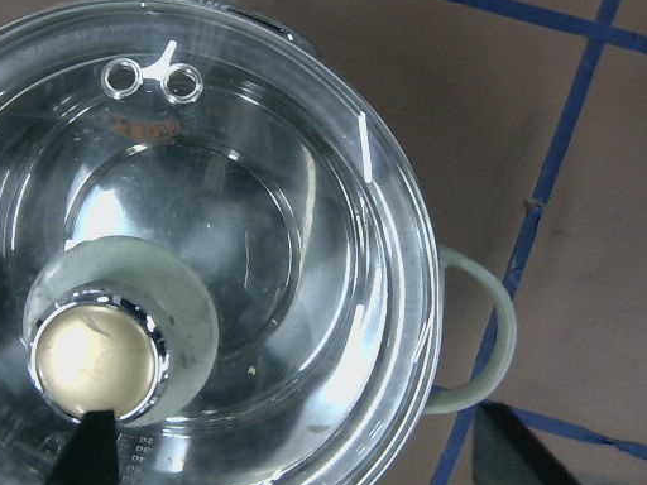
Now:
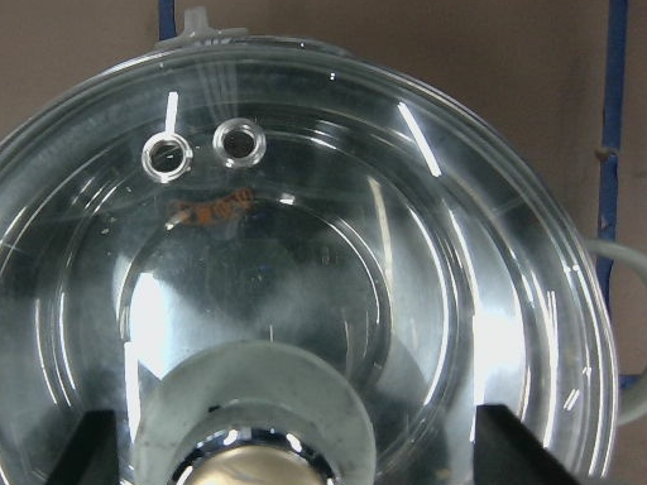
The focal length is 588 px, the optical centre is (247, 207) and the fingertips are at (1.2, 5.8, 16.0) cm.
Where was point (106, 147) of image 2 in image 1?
[85, 60]
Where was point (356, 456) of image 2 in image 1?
[199, 353]
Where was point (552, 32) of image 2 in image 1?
[518, 85]
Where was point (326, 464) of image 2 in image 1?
[163, 346]
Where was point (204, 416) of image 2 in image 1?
[87, 282]
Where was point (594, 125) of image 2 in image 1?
[531, 176]
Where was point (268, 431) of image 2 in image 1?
[134, 307]
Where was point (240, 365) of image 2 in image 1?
[129, 255]
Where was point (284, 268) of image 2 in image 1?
[218, 214]
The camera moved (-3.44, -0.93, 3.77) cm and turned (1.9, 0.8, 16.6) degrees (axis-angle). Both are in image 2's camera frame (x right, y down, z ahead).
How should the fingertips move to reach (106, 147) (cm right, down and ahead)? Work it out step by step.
In image 1: (85, 60)
Lens distortion: small
With the camera's turn undone = (85, 60) rotated by (-1.9, -0.8, -16.6) degrees = (45, 133)
Disparity in x = 45 - 106 = -61 px
Pixels from centre = 45 - 247 = -202 px
Depth = (focal length * move right - pixels from centre * move ahead) / disparity = (588 * (-3.44) - (-202) * 3.77) / (-61) = (-2022.72 - (-761.54)) / (-61) = -1261.18 / (-61) = 20.7 cm
Right of the camera = (x - centre x) * depth / focal length = (106 - 247) * 20.7 / 588 = -5.0 cm
Down from the camera = (y - centre y) * depth / focal length = (147 - 207) * 20.7 / 588 = -2.1 cm
Offset = (right, down, depth) - fingertips = (-5.0, -2.1, 20.7) - (1.2, 5.8, 16.0) = (-6.2, -7.9, 4.7) cm
Between the fingers? no
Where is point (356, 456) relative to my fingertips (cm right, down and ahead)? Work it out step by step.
In image 1: (199, 353)
Lens distortion: small
With the camera's turn undone = (199, 353) rotated by (-1.9, -0.8, -16.6) degrees = (237, 383)
Disparity in x = 237 - 356 = -119 px
Pixels from centre = 237 - 247 = -10 px
Depth = (focal length * move right - pixels from centre * move ahead) / disparity = (588 * (-3.44) - (-10) * 3.77) / (-119) = (-2022.72 - (-37.7)) / (-119) = -1985.02 / (-119) = 16.7 cm
Right of the camera = (x - centre x) * depth / focal length = (356 - 247) * 16.7 / 588 = 3.1 cm
Down from the camera = (y - centre y) * depth / focal length = (456 - 207) * 16.7 / 588 = 7.1 cm
Offset = (right, down, depth) - fingertips = (3.1, 7.1, 16.7) - (1.2, 5.8, 16.0) = (1.9, 1.3, 0.7) cm
Between the fingers? maybe
